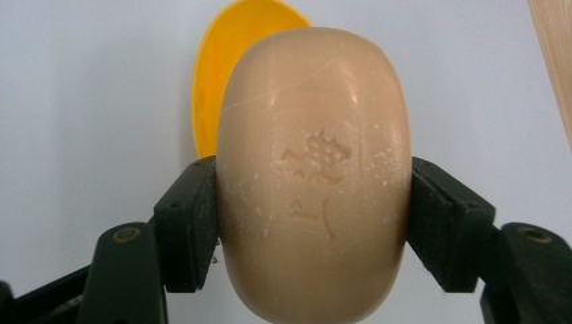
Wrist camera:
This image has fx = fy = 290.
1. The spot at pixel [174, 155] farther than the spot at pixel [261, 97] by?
~10.3 cm
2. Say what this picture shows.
A black gripper holds a tan bar of soap above a white surface, with a yellow curved object partly hidden behind it.
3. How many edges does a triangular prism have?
Nine
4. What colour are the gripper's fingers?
Black
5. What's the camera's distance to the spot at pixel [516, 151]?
~22.1 cm
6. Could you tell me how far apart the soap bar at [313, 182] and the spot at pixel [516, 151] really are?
~22.3 cm
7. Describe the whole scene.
A black gripper is holding a smooth, tan bar of soap with rounded ends and faint markings pressed into it. Behind it, part of a yellow object with a curved edge rests on a white surface. A strip of light wood-coloured surface shows at the upper right.
